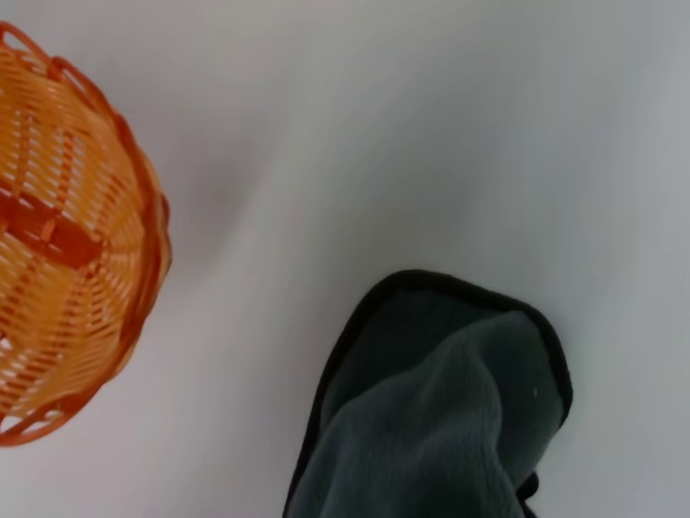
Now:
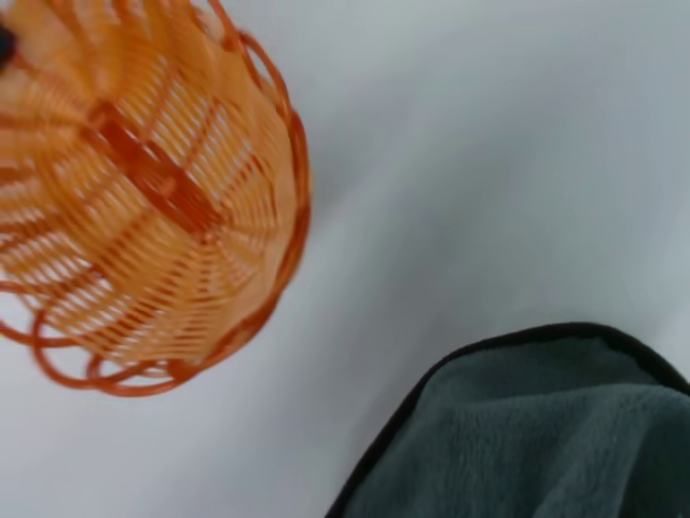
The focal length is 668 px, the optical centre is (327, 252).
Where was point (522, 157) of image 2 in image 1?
[420, 130]
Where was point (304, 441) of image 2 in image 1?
[274, 457]
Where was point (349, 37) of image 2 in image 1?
[227, 50]
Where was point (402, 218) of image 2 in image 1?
[319, 217]
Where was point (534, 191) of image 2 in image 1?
[439, 161]
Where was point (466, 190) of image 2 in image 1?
[374, 175]
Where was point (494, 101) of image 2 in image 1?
[381, 82]
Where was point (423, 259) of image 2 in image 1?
[348, 252]
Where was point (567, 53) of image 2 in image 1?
[441, 18]
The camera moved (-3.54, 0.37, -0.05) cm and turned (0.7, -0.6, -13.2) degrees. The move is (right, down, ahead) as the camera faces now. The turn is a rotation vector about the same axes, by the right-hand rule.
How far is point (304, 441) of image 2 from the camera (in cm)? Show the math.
Same point in image 1: (274, 457)
Lens distortion: small
Without the rotation = (274, 457) rotated by (-0.7, 0.6, 13.2) degrees = (234, 449)
Disparity in x = 234 - 304 = -70 px
Pixels from centre = 234 - 327 = -93 px
Depth = (focal length * move right - pixels from centre * move ahead) / disparity = (668 * (-3.54) - (-93) * (-0.05)) / (-70) = (-2364.72 - 4.65) / (-70) = -2369.37 / (-70) = 33.8 cm
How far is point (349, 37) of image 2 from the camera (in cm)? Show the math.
Same point in image 1: (227, 50)
Lens distortion: small
Without the rotation = (227, 50) rotated by (-0.7, 0.6, 13.2) degrees = (282, 42)
Disparity in x = 282 - 349 = -67 px
Pixels from centre = 282 - 327 = -45 px
Depth = (focal length * move right - pixels from centre * move ahead) / disparity = (668 * (-3.54) - (-45) * (-0.05)) / (-67) = (-2364.72 - 2.25) / (-67) = -2366.97 / (-67) = 35.3 cm
